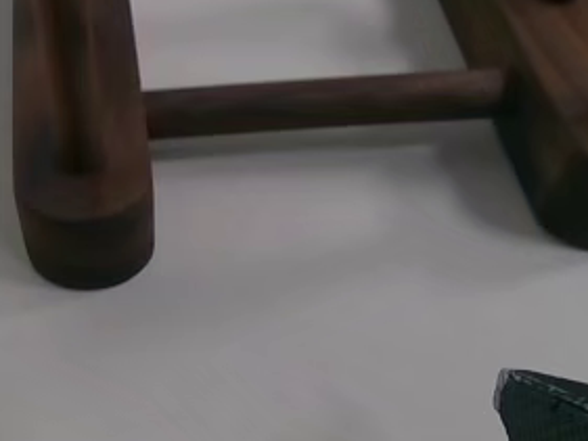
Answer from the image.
**How far back is the spot at 473,251 relative to the spot at 63,306, as seen by the camera? (Unit: centimetres) No need to be exact.**
about 2 cm

**which one is more distant the spot at 365,32 or the spot at 187,314**
the spot at 365,32

**What distance is the spot at 162,279 from the camera at? (Unit: centimetres) No need to be exact.**
about 15 cm

**How much farther into the scene does the spot at 319,5 lie than the spot at 19,325? (Unit: centimetres) No need to be exact.**
about 8 cm

**Checking: how far is the spot at 473,251 from the spot at 319,5? (Unit: centimetres) No need to be exact.**
about 8 cm

